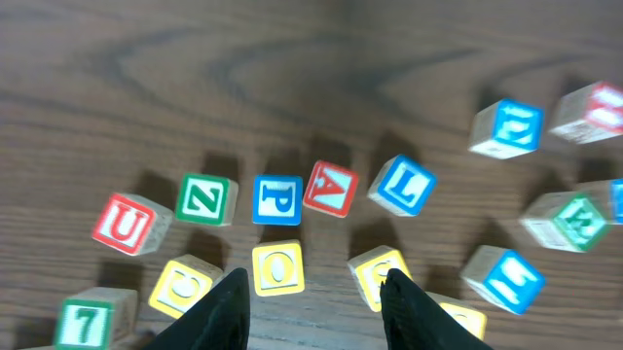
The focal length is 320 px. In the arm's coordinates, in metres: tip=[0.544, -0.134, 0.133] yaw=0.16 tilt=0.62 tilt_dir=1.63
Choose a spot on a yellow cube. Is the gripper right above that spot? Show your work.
Yellow cube: pixel (277, 257)
Spot straight below the gripper: (299, 255)
Gap right in the picture ≈ -0.014 m
Gap up in the picture ≈ -0.001 m
Picture right, in the arm's axes = (cos(yaw), sin(yaw)) = (cos(0.16), sin(0.16)) = (0.987, 0.159)
Picture up, in the arm's axes = (-sin(yaw), cos(yaw)) = (-0.159, 0.987)
Move = gap right × picture right + gap up × picture up = -0.014 × (0.987, 0.159) + (-0.001) × (-0.159, 0.987) = (-0.014, -0.003) m
New position = tip + move = (0.544, -0.134) + (-0.014, -0.003) = (0.530, -0.137) m
Length of the move = √((-0.014)² + (-0.003)²) = 0.014 m
Lined up (within 0.02 m)? 0.014 < 0.02, so yes
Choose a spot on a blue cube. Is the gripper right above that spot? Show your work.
Blue cube: pixel (277, 190)
Spot straight below the gripper: (299, 255)
Gap right in the picture ≈ -0.015 m
Gap up in the picture ≈ 0.041 m
Picture right, in the arm's axes = (cos(yaw), sin(yaw)) = (cos(0.16), sin(0.16)) = (0.987, 0.159)
Picture up, in the arm's axes = (-sin(yaw), cos(yaw)) = (-0.159, 0.987)
Move = gap right × picture right + gap up × picture up = -0.015 × (0.987, 0.159) + 0.041 × (-0.159, 0.987) = (-0.021, 0.038) m
New position = tip + move = (0.544, -0.134) + (-0.021, 0.038) = (0.523, -0.096) m
Length of the move = √((-0.021)² + 0.038²) = 0.043 m
Lined up (within 0.02 m)? 0.043 ≥ 0.02, so no
